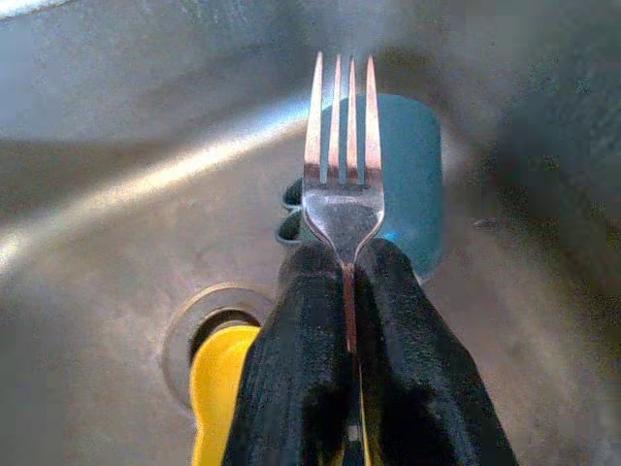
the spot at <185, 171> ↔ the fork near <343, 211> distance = 8 inches.
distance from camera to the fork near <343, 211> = 4 inches.
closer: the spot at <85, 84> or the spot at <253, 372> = The spot at <253, 372>.
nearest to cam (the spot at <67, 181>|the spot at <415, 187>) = The spot at <415, 187>.
